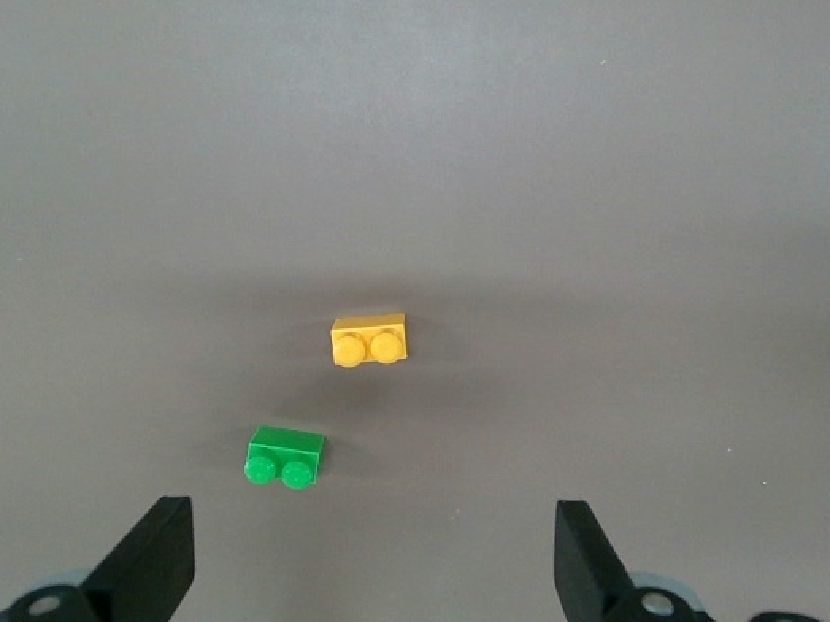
> What's the grasp width for the green brick at (281, 453)?
Something like 0.062 m.
> How much length does the yellow block at (364, 338) have?
That's around 0.060 m.
> Planning a pinch grasp: is the yellow block at (364, 338) narrower than the 0.023 m finger gap? Yes or no?
No.
> What's the camera depth reading for the green brick at (281, 453)?
Around 0.532 m.
